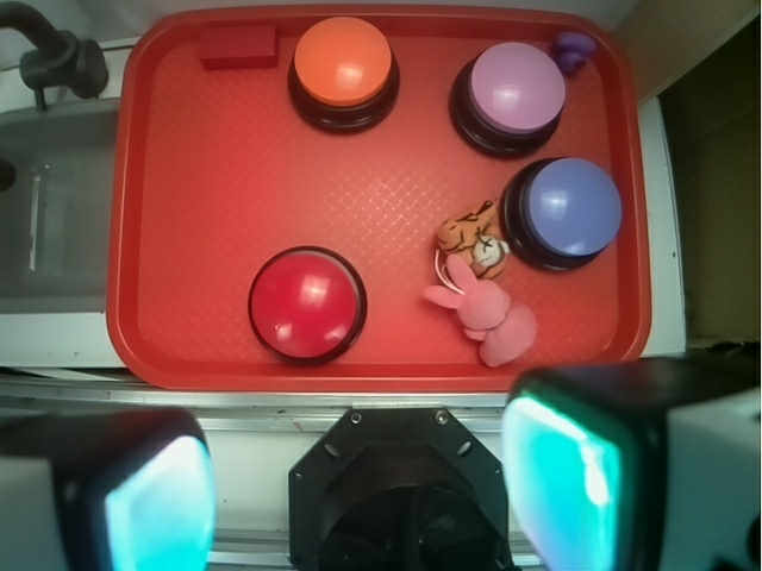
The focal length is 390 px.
> A pointer held at the orange button at pixel x=342, y=63 should indicate the pink button at pixel x=514, y=89. Which way in the image does it aim horizontally, right or left?
Right
> Which object has less sideways clearance from the picture's right border, the pink button at pixel x=514, y=89 or the orange button at pixel x=342, y=63?
The pink button
> To tow the red tray at pixel x=189, y=201 further from the centre of the photo, which side of it should the rope be tied to, right or left?
Left
> If the image is revealed gradually from the bottom up, which of the orange button at pixel x=342, y=63 or the red button at pixel x=306, y=305 appears first?
The red button
